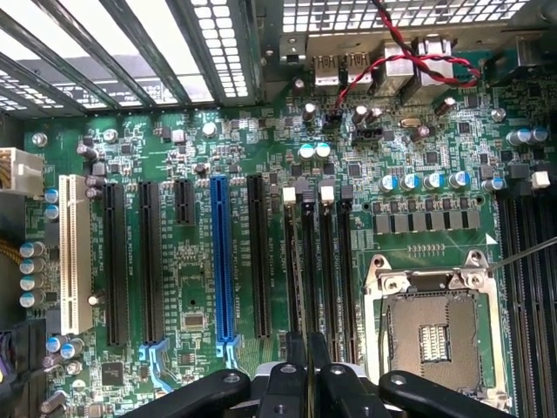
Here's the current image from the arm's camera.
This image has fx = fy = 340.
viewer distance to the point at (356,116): 19.5 cm
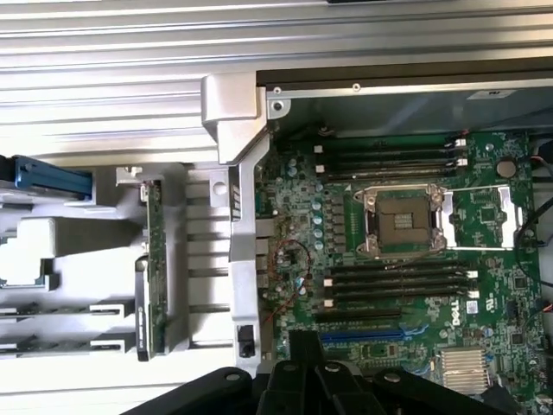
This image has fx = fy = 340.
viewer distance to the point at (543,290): 36.1 cm
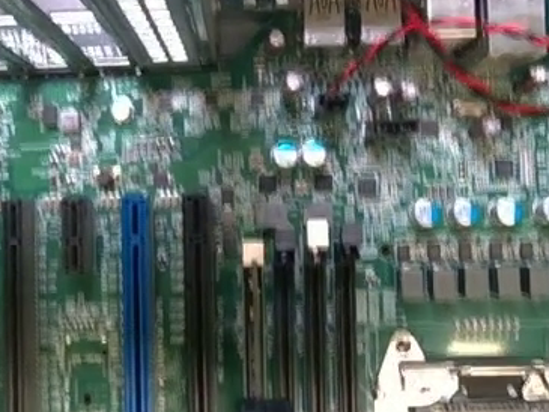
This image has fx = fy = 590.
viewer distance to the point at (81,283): 20.1 cm
